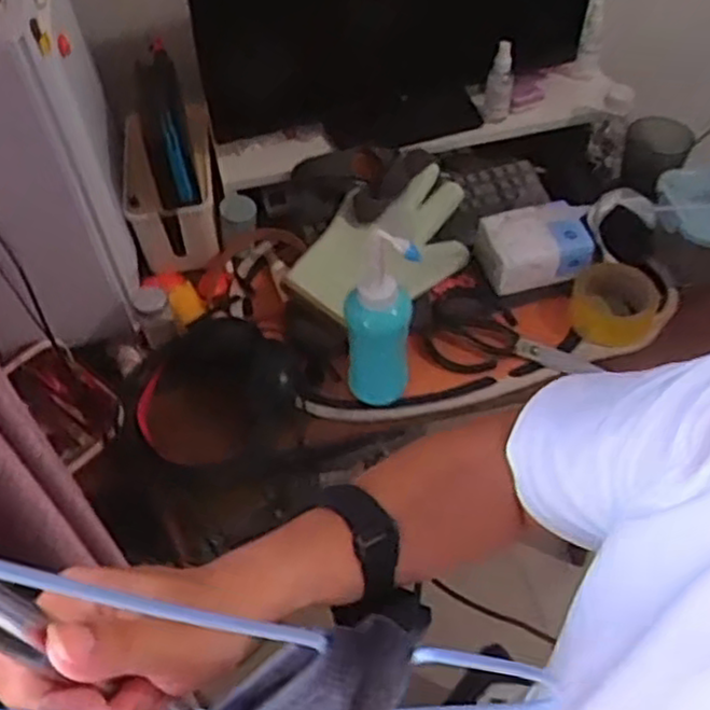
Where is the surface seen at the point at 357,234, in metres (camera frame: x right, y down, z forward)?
(0.003, -0.160, 1.018)

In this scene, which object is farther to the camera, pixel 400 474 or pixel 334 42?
pixel 334 42

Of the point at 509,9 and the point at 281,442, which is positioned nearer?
the point at 281,442

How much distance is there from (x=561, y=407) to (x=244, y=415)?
553 millimetres

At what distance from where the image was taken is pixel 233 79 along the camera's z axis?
1.286m

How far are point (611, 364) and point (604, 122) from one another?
14.77 inches

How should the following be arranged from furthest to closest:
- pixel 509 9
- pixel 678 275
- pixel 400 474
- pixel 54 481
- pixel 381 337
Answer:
pixel 509 9 > pixel 678 275 > pixel 381 337 > pixel 54 481 > pixel 400 474

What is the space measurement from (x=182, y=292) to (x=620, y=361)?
0.564 metres

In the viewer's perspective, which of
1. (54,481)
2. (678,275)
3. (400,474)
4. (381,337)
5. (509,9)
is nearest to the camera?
(400,474)

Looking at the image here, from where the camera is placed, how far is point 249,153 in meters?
1.101

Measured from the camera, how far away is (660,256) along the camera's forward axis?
1054mm

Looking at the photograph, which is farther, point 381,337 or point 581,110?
point 581,110

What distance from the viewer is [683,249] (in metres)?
1.054

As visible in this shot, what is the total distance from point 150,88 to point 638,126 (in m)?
0.685

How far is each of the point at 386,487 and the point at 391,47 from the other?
97.0cm

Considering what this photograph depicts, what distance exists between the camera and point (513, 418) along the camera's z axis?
460mm

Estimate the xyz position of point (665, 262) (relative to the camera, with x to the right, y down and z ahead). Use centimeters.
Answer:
(41.9, -12.5, 105.0)

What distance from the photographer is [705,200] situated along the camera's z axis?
966 millimetres

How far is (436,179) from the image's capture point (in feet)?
3.492

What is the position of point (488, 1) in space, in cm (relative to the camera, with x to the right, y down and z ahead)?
(19.8, -52.5, 113.7)

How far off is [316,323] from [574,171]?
0.471 m

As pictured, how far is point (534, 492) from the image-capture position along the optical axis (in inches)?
16.55

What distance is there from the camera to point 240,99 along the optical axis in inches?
52.94
